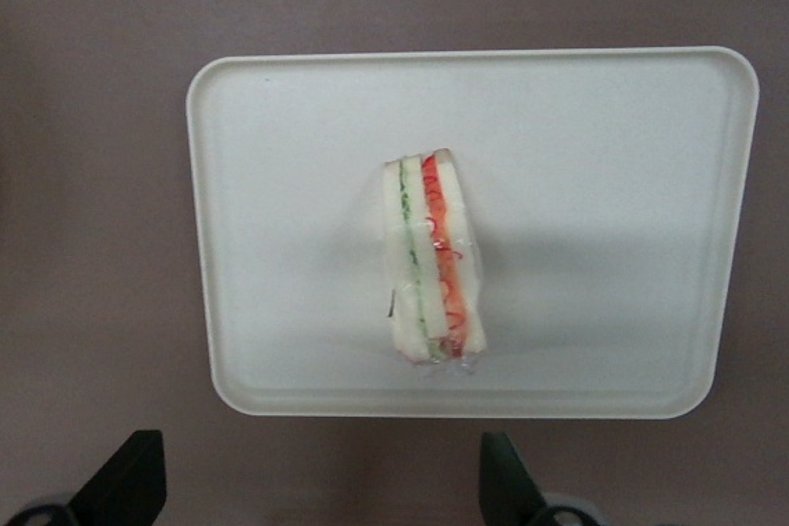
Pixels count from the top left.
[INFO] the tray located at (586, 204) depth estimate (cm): 37.8
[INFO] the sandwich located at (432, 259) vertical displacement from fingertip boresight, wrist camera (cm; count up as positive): 2.9
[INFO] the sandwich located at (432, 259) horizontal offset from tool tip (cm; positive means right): 5.3
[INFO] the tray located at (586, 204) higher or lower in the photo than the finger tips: higher
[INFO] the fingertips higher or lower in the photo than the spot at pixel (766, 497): higher
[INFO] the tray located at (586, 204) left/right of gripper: right
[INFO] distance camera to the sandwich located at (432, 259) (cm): 32.7
